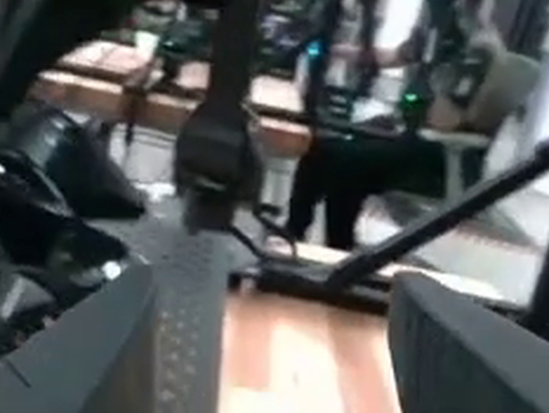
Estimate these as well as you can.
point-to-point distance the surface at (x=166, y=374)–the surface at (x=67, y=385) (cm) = 24.8
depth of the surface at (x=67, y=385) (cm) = 6.9
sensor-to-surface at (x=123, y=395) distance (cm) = 8.0
